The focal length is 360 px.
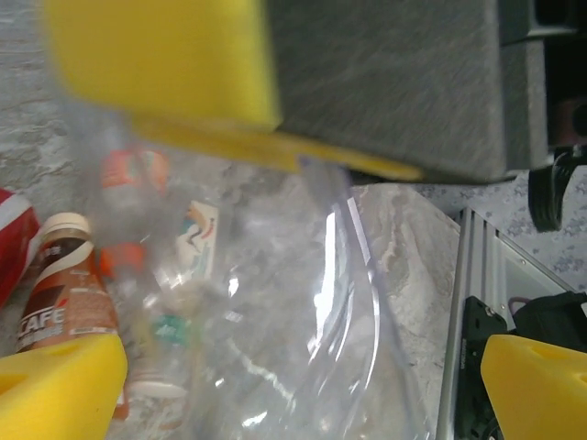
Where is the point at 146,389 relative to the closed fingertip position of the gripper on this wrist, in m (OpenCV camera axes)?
(-0.103, 0.078, 0.146)

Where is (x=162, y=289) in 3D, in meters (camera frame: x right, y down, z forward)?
(-0.117, 0.059, 0.310)

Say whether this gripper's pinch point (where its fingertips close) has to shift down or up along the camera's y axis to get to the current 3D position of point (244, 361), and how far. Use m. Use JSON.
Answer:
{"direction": "down", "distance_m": 0.089}

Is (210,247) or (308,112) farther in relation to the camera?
(210,247)

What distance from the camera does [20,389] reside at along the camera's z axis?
6.4 cm

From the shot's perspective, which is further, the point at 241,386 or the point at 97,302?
the point at 241,386

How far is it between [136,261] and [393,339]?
0.932 ft

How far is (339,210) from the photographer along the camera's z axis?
1.603 ft

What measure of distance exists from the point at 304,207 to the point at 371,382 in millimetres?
215

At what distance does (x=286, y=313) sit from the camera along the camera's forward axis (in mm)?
362

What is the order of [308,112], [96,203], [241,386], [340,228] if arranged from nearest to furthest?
[308,112] → [241,386] → [96,203] → [340,228]

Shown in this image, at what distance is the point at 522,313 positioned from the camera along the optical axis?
377 millimetres

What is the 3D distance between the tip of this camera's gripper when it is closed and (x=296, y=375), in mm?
259

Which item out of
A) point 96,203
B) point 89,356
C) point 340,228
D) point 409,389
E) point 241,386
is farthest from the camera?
point 340,228

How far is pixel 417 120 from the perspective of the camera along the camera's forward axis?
4.4cm

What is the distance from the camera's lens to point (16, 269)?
0.244m

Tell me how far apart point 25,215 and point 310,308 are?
25.9cm

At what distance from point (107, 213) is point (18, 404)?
29.8 cm

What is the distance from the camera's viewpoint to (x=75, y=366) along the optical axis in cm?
7.5

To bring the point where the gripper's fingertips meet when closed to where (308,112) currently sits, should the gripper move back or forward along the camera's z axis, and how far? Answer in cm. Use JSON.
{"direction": "back", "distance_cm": 5.2}

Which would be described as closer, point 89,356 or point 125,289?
point 89,356

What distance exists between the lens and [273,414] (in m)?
0.300

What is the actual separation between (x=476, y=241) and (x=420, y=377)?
0.310 m

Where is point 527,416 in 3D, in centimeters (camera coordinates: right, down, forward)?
(4.9, 4.2, 7.6)

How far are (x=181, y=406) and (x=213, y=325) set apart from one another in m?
0.069

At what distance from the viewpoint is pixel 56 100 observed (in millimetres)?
372

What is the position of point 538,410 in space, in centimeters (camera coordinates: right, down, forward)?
(4.9, 3.9, 7.2)
